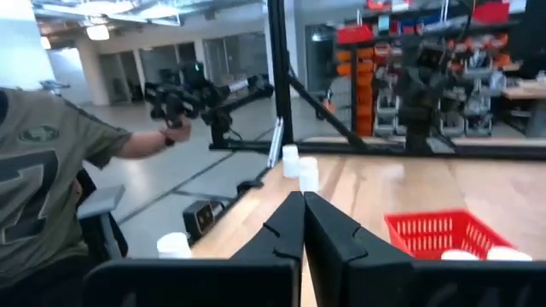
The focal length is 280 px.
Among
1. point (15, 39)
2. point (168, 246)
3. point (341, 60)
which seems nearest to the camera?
point (168, 246)

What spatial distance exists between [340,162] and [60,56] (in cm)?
491.8

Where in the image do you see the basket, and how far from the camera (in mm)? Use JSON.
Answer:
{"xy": [437, 232], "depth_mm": 375}

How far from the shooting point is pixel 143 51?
432.5 centimetres

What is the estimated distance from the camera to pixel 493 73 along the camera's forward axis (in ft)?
7.439

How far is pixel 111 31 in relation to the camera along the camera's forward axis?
423.4 cm

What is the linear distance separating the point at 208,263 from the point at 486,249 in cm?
39.2

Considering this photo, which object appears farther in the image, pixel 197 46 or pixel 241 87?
pixel 197 46

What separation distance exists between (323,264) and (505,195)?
0.592 meters

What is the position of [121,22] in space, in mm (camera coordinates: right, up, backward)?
(-2341, 2037, -4201)

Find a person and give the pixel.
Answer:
(43,178)

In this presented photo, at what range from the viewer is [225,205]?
56.6 cm

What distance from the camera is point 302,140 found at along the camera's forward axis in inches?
36.33

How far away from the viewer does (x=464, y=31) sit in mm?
2261

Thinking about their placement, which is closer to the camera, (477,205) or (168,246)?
(168,246)

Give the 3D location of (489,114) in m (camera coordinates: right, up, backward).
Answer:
(1.876, 0.360, -2.403)

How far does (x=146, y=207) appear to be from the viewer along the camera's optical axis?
2399 millimetres

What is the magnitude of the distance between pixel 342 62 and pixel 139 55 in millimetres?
3206

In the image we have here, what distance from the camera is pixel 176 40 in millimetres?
4270
